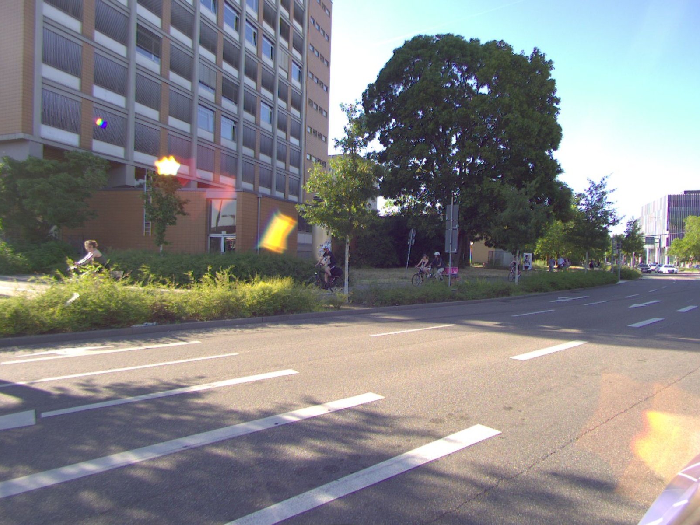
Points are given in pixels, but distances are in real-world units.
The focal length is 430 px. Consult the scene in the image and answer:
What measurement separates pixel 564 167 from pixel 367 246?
17210 mm

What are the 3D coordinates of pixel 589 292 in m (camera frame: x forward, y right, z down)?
(22.86, 12.45, 1.48)

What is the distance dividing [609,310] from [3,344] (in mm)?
15741

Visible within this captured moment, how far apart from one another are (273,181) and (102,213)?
24.4m

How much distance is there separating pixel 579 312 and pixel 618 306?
325 centimetres

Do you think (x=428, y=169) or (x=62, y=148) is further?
(x=428, y=169)

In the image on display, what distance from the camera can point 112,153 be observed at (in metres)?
31.0

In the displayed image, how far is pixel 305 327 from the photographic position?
984cm

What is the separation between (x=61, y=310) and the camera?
8562mm

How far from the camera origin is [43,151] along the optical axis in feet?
89.9

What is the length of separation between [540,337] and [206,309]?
740 centimetres

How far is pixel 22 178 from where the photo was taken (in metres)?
22.2

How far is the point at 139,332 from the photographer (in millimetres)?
8971

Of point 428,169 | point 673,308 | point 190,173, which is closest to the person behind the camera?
point 673,308

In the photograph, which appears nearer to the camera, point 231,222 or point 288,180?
point 231,222

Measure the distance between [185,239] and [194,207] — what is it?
1.97 meters

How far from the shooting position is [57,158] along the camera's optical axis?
2936 centimetres

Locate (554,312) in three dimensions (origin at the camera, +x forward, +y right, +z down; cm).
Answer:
(1359, 633, 149)

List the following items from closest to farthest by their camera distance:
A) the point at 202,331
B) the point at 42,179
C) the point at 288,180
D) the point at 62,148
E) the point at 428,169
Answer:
1. the point at 202,331
2. the point at 42,179
3. the point at 62,148
4. the point at 428,169
5. the point at 288,180

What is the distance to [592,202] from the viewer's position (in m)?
29.9

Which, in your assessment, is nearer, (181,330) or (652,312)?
(181,330)

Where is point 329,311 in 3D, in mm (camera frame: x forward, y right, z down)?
(12204, -577, 1314)

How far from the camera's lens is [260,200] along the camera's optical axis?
2714 cm
